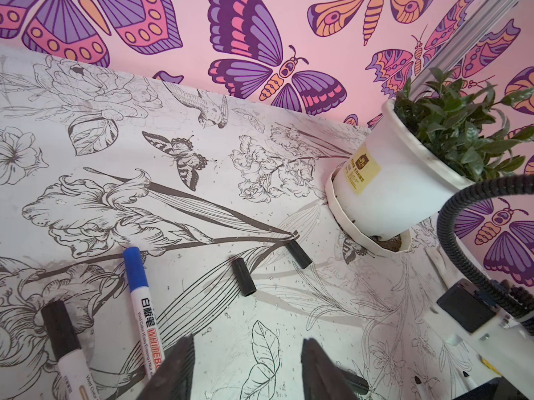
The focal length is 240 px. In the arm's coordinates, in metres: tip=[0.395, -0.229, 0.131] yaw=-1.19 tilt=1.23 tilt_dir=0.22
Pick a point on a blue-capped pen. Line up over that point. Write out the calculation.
Blue-capped pen: at (142, 313)
Spot straight below the gripper: (175, 397)
Offset right in the picture ~ -0.036 m
Offset up in the picture ~ 0.045 m
Picture right, in the arm's axes = (cos(yaw), sin(yaw)) = (cos(-1.19), sin(-1.19)) = (0.372, -0.928)
Picture up, in the arm's axes = (-sin(yaw), cos(yaw)) = (0.928, 0.372)
Move = offset right * picture right + offset up * picture up = -0.036 * (0.372, -0.928) + 0.045 * (0.928, 0.372) = (0.028, 0.050) m
Target = tip + move = (0.395, -0.229) + (0.028, 0.050) = (0.423, -0.179) m
Distance to move = sqrt(0.028**2 + 0.050**2) = 0.057 m
Lined up to begin with (within 0.02 m)? 0.057 >= 0.02, so no
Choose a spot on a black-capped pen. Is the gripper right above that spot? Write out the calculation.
Black-capped pen: at (71, 362)
Spot straight below the gripper: (175, 397)
Offset right in the picture ~ -0.069 m
Offset up in the picture ~ 0.013 m
Picture right, in the arm's axes = (cos(yaw), sin(yaw)) = (cos(-1.19), sin(-1.19)) = (0.372, -0.928)
Picture up, in the arm's axes = (-sin(yaw), cos(yaw)) = (0.928, 0.372)
Move = offset right * picture right + offset up * picture up = -0.069 * (0.372, -0.928) + 0.013 * (0.928, 0.372) = (-0.014, 0.069) m
Target = tip + move = (0.395, -0.229) + (-0.014, 0.069) = (0.381, -0.160) m
Distance to move = sqrt((-0.014)**2 + 0.069**2) = 0.070 m
Lined up (within 0.02 m)? 0.070 >= 0.02, so no
